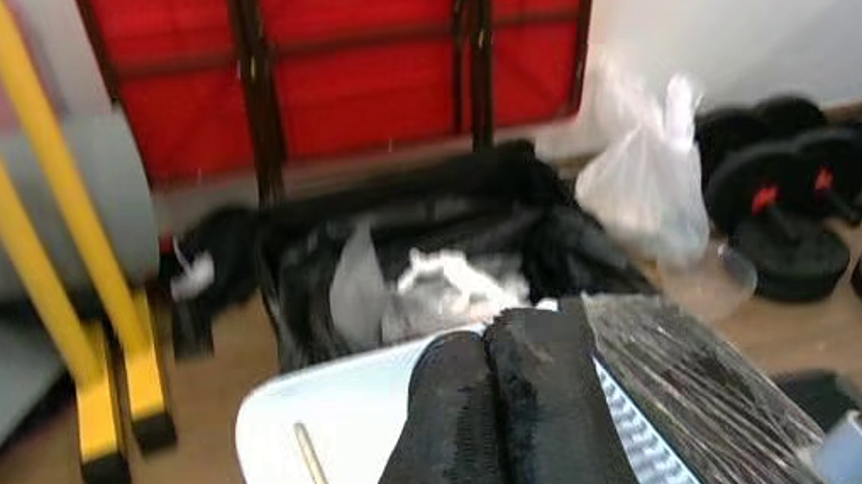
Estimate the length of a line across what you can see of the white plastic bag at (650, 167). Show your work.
Actual span ≈ 29.0 cm
Endpoints: (635, 250), (663, 101)
Apparent span = √((663 − 635)² + (250 − 101)²) = 152 px
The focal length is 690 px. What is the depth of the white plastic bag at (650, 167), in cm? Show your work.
Distance from the camera = focal length × actual span / apparent span = 690 × 29.0 / 152 = 131.6 cm
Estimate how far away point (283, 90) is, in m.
1.169
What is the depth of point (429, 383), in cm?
8.7
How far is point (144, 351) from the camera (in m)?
1.083
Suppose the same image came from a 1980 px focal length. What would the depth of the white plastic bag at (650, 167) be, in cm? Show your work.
Distance from the camera = focal length × actual span / apparent span = 1980 × 29.0 / 152 = 377.8 cm
